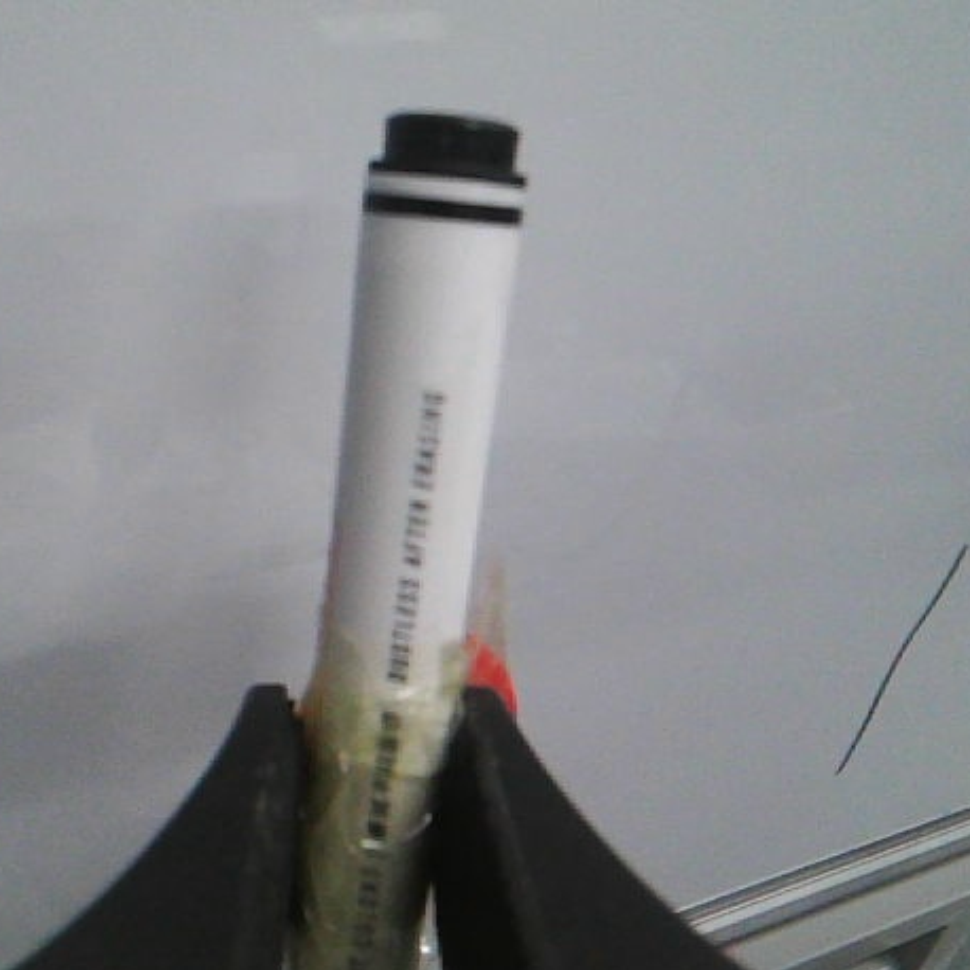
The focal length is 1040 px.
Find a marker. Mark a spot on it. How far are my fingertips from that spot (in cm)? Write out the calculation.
Where the fingertips would meet: pixel (372, 763), depth: about 11.6 cm
Marker: pixel (443, 191), depth: about 8.8 cm
Ahead = object depth - fingertip depth = 8.8 - 11.6 = -2.8 cm
Right of the fingertips: about 0.6 cm
Down from the fingertips: about -5.6 cm
Straight-line distance = sqrt(ahead^2 + right^2 + down^2) = sqrt((-2.8)^2 + 0.6^2 + (-5.6)^2) = 6.3 cm
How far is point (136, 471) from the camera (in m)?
0.149
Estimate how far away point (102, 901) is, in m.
0.073
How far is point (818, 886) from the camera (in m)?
0.324
